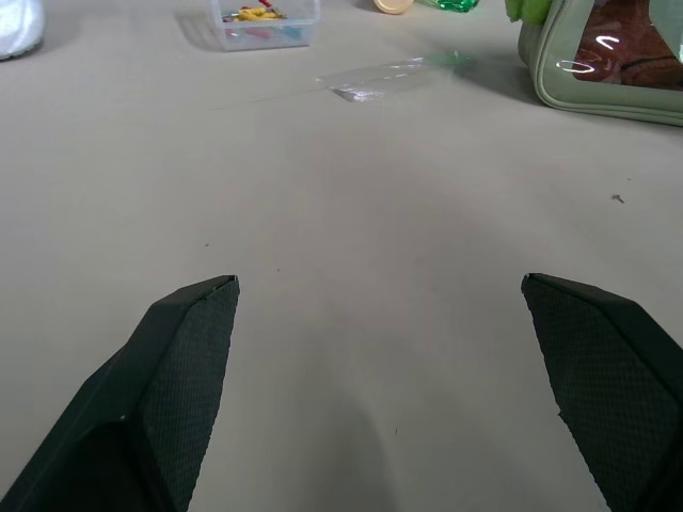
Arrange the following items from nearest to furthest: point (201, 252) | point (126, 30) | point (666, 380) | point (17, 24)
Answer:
1. point (666, 380)
2. point (201, 252)
3. point (17, 24)
4. point (126, 30)

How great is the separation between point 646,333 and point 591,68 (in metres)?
0.338

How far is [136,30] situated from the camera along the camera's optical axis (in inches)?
16.47

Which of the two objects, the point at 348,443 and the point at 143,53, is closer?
the point at 348,443

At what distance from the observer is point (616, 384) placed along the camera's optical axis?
0.068 metres

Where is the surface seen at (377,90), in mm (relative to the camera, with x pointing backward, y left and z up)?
(-350, -31, 140)

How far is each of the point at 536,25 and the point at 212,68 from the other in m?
0.272

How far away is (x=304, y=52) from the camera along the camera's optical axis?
40.6 centimetres

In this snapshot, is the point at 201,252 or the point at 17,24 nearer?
the point at 201,252

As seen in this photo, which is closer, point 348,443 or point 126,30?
point 348,443

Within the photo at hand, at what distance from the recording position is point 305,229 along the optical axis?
21.3 cm

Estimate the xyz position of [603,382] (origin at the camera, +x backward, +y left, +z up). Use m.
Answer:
(-0.072, -0.045, -0.022)

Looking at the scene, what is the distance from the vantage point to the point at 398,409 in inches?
5.62

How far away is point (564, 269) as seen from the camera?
0.202 m

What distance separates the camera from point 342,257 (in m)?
0.199

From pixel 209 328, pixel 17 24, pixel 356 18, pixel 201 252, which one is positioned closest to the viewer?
pixel 209 328

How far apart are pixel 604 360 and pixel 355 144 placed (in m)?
0.233

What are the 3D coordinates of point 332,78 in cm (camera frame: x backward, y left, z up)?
(-36.4, 0.7, 15.5)

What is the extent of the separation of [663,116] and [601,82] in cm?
6.0

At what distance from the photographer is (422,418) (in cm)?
14.0

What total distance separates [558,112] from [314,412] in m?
0.332

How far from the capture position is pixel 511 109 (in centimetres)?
34.5

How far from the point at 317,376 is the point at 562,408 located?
0.277ft
